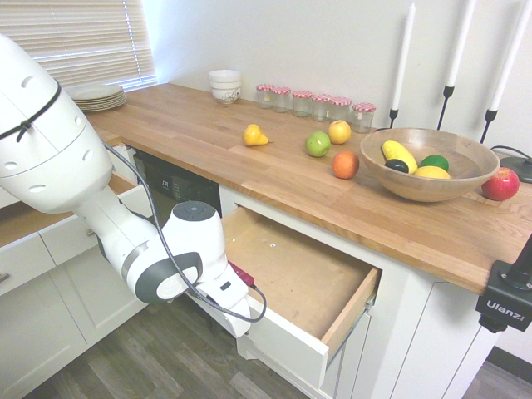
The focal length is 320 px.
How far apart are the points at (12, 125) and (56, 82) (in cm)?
6.4
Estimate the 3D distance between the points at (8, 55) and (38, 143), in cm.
7.4
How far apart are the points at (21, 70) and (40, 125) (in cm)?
4.7
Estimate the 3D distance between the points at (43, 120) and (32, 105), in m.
0.01
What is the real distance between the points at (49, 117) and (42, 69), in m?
0.05
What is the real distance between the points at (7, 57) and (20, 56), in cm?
1.4
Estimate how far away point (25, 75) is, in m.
0.28
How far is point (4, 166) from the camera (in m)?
0.29
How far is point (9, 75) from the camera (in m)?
0.27
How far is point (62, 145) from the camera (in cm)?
30.6
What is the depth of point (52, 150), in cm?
30.0
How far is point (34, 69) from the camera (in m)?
0.29
